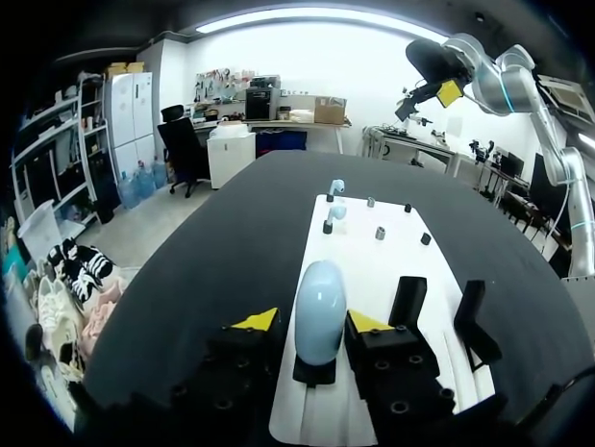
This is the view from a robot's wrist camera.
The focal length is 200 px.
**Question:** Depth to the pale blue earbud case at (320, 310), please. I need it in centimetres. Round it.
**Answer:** 8 centimetres

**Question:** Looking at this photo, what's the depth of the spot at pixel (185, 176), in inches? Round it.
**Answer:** 88 inches

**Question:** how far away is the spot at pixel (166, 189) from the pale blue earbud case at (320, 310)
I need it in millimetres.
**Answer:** 3013 millimetres

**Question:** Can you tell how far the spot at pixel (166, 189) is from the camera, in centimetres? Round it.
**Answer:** 240 centimetres

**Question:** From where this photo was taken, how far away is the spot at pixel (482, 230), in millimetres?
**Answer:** 259 millimetres

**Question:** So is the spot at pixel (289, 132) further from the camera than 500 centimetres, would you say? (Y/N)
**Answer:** N

